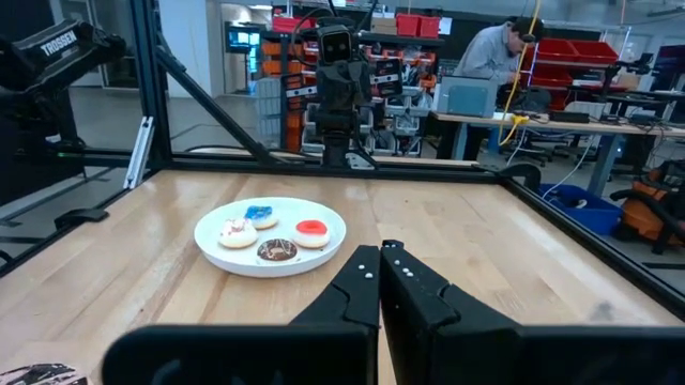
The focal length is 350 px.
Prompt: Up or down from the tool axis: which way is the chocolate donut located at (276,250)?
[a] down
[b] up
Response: [a]

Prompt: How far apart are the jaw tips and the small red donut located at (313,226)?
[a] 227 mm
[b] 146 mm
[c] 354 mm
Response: [c]

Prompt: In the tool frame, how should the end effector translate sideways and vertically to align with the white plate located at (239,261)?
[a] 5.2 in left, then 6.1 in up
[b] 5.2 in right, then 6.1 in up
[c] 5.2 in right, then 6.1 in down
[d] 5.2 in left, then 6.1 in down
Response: [d]

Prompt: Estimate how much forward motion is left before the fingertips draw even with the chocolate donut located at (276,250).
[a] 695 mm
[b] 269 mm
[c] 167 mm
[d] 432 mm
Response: [b]

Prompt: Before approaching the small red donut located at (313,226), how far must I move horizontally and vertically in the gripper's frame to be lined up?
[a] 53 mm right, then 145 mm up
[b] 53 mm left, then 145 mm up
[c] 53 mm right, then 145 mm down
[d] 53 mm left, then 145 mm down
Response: [d]

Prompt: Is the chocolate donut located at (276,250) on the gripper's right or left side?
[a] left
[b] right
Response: [a]

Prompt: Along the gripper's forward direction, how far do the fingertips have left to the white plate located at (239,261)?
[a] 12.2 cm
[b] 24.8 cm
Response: [b]

